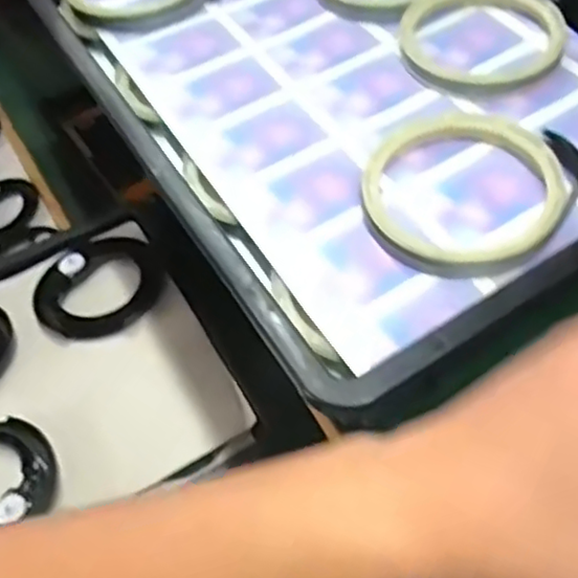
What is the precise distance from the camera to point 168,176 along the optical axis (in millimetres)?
441

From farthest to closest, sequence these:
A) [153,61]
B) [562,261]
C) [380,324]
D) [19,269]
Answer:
[19,269], [153,61], [380,324], [562,261]

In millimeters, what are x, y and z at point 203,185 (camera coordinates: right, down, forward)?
(-58, -72, 474)

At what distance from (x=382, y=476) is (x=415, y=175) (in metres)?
0.263

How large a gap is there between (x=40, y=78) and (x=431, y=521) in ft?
5.838

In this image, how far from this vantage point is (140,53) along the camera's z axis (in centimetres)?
56.2

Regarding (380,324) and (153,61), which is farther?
(153,61)

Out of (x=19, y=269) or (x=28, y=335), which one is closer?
(x=28, y=335)

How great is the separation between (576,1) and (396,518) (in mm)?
449

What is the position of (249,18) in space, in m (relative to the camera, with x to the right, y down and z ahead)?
(-0.032, -0.228, 0.570)

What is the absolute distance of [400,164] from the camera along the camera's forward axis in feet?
1.479

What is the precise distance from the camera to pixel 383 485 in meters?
0.225

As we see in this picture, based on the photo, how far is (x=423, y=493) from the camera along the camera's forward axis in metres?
0.217

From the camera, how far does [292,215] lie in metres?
0.443

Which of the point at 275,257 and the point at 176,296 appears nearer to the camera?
the point at 275,257

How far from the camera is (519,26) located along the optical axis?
519 millimetres

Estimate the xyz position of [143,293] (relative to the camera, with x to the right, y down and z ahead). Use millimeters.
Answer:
(-151, 5, 736)

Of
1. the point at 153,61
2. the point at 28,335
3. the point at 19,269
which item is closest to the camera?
the point at 153,61

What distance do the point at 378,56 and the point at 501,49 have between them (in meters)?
0.095

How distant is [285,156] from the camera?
0.474m

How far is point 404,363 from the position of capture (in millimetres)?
337

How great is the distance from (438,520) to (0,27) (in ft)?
6.550

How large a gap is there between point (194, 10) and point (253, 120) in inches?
6.01
